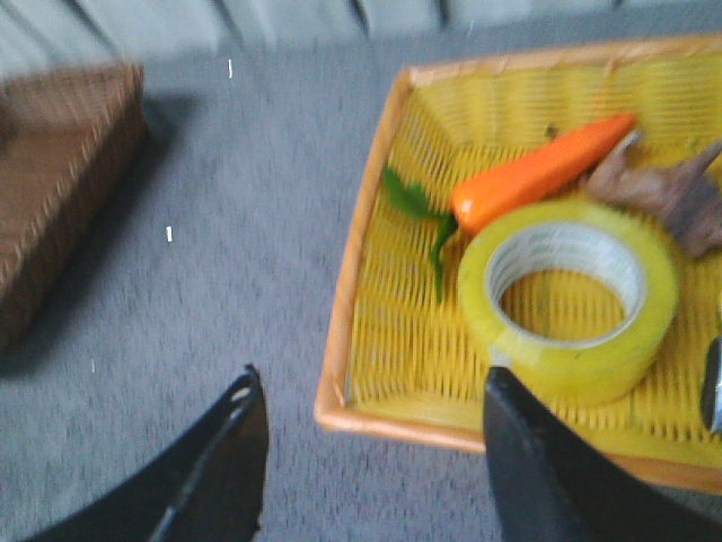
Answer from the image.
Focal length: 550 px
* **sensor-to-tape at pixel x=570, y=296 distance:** 0.350 metres.
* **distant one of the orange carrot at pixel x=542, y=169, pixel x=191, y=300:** Pixel x=191, y=300.
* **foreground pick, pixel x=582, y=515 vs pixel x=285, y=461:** Pixel x=582, y=515.
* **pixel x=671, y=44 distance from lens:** 0.356 metres.
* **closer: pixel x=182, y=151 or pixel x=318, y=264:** Pixel x=318, y=264.
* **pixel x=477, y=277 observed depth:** 0.315 metres.
